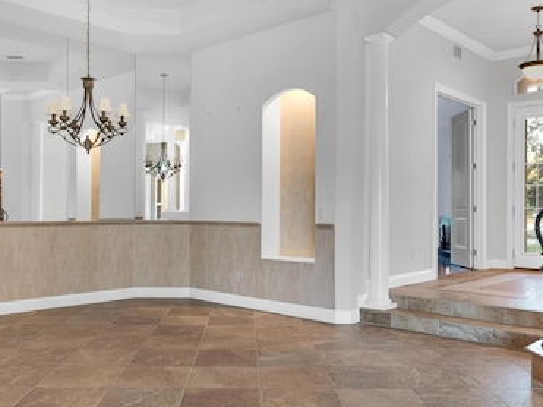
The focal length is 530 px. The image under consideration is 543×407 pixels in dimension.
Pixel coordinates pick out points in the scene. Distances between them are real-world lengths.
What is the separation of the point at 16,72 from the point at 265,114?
3049 millimetres

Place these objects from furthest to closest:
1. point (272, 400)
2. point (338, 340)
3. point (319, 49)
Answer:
point (319, 49)
point (338, 340)
point (272, 400)

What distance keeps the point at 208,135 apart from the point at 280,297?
2.30 meters

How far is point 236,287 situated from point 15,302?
259 cm

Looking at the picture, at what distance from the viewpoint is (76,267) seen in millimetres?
6498

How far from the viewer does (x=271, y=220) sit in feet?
20.8

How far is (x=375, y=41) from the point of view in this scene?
18.5 feet

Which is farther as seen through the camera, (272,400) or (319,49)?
(319,49)

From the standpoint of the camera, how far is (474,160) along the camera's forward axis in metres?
8.43

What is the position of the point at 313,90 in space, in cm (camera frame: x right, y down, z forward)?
(46, -124, 579)

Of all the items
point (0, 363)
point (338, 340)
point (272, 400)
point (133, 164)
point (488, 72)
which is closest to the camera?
point (272, 400)

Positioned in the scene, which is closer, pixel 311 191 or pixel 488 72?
pixel 311 191

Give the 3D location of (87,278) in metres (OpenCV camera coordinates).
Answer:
(-2.35, 0.96, 6.58)

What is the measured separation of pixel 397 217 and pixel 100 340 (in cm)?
379

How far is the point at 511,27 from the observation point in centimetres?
732

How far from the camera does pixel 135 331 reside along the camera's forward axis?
5.09m

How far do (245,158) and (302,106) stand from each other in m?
0.97

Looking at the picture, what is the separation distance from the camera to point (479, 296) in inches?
223

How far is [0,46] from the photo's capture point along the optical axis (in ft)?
19.9

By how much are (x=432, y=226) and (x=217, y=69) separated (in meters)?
3.52

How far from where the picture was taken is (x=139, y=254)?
6.94m

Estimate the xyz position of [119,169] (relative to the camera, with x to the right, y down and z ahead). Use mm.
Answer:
(-2025, -456, 6904)

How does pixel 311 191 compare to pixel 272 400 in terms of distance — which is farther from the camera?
pixel 311 191
